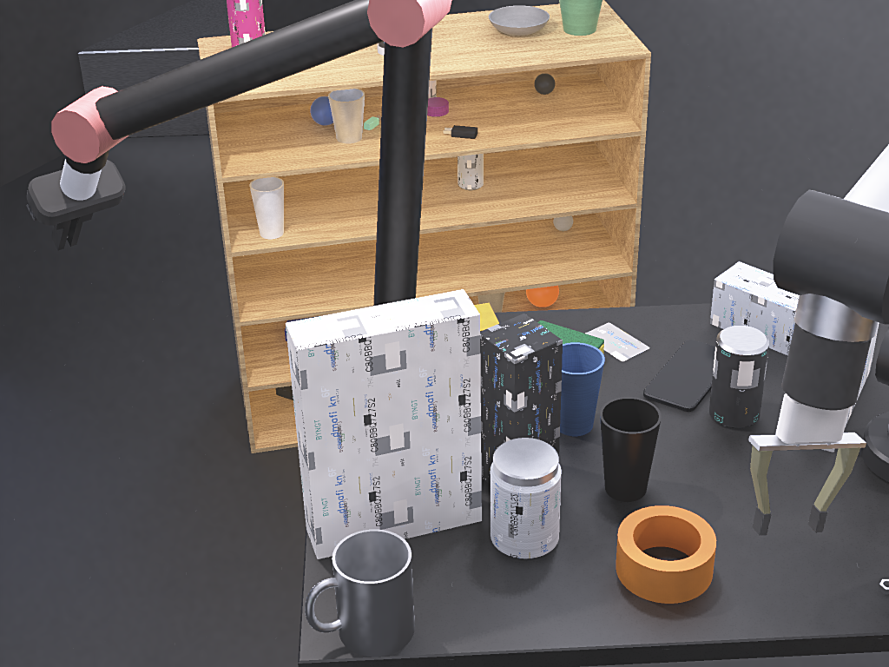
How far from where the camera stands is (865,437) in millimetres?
1717

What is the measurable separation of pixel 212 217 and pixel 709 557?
97.49 inches

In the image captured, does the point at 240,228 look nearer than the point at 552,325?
No

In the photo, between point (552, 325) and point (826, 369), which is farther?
point (552, 325)

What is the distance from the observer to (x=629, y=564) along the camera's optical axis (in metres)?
1.53

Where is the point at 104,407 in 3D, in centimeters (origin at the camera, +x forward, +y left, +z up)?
(302.6, 74.8, -16.3)

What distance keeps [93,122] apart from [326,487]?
1.594ft

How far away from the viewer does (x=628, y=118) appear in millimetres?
2705

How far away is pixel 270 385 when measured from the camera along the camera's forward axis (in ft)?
9.18

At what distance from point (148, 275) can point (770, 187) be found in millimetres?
1709

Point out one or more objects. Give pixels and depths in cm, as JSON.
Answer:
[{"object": "cup", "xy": [580, 387], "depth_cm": 173.1}]

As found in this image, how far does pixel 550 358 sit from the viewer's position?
5.215ft

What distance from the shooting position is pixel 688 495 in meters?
1.68

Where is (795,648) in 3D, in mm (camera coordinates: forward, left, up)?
(1490, -380, -341)

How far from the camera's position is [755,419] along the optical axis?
5.871 ft

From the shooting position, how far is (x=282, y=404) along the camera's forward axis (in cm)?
300.6

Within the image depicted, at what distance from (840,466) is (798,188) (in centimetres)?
257.1

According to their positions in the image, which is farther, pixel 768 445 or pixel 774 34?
pixel 774 34
